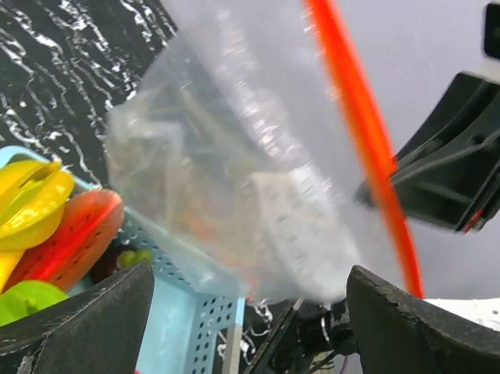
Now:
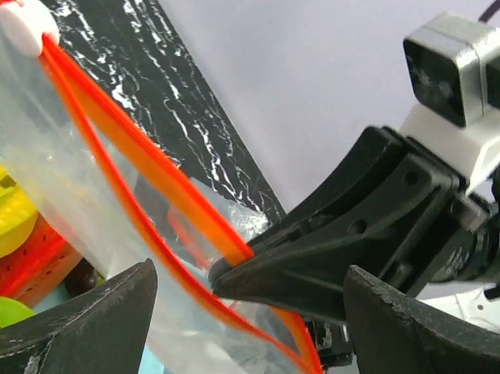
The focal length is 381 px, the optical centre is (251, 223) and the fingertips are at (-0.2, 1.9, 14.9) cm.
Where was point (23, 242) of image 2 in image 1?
[53, 231]
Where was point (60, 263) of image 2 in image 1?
[86, 253]
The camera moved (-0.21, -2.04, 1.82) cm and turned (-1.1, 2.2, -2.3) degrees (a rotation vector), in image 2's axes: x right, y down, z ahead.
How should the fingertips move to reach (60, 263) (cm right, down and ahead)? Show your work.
Match in image 1: (86, 253)
Lens distortion: small
Without the rotation = (86, 253) rotated by (1.1, -2.2, 2.3) degrees = (68, 239)
Parallax in y = 239 − 263 = -24 px
Pixels from centre = 239 − 223 = 16 px
Depth = (focal length × move down − pixels from centre × move ahead) ÷ parallax = (381 × (-2.04) − 16 × 1.82) ÷ (-24) = (-777.24 − 29.12) ÷ (-24) = -806.36 ÷ (-24) = 33.6 cm
Right of the camera ≈ -17.0 cm
Down from the camera ≈ 3.6 cm
Offset = (right, down, depth) − fingertips = (-17.0, 3.6, 33.6) − (-0.2, 1.9, 14.9) = (-16.8, 1.7, 18.7) cm
Between the fingers? no
